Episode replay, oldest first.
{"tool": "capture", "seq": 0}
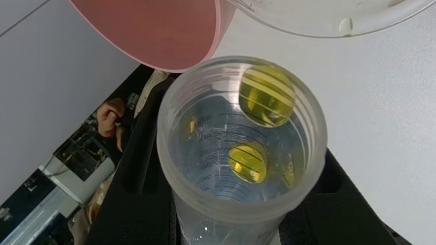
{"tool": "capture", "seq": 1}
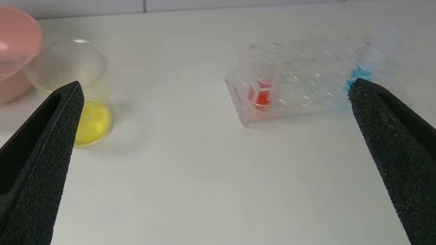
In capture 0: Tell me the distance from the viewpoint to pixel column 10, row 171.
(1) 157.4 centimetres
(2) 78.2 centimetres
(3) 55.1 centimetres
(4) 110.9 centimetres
3
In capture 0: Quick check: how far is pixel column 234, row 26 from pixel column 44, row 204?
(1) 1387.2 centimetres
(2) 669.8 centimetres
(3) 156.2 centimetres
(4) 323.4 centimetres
4
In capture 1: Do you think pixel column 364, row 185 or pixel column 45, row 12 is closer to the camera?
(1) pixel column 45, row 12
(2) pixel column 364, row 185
2
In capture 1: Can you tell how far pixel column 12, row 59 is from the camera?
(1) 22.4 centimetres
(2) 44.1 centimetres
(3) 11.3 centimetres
2
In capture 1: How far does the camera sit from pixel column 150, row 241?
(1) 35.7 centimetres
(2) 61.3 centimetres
1
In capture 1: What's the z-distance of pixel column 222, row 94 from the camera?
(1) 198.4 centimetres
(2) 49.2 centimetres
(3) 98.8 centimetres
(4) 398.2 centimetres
2
